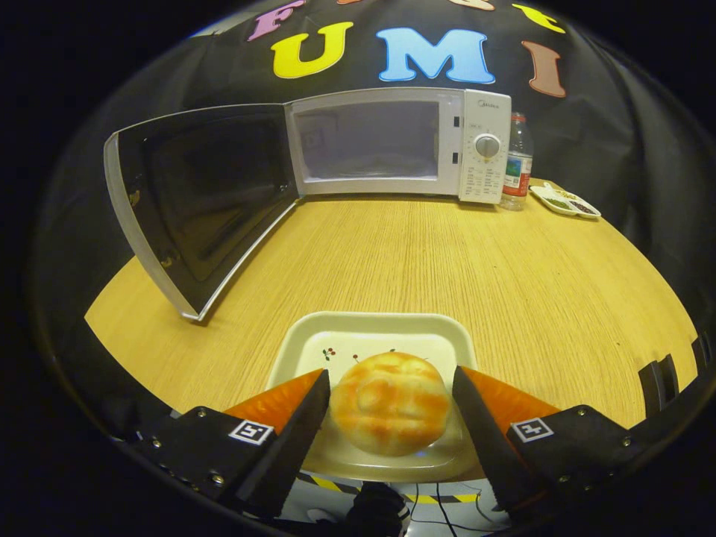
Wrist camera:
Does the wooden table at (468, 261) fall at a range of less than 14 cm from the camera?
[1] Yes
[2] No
[2] No
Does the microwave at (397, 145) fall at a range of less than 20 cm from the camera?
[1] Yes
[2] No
[2] No
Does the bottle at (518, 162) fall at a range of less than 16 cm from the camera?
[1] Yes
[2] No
[2] No
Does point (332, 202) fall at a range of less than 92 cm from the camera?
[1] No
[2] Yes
[2] Yes
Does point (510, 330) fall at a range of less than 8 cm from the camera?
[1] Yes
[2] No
[2] No
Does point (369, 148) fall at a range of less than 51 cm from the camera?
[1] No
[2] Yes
[2] Yes
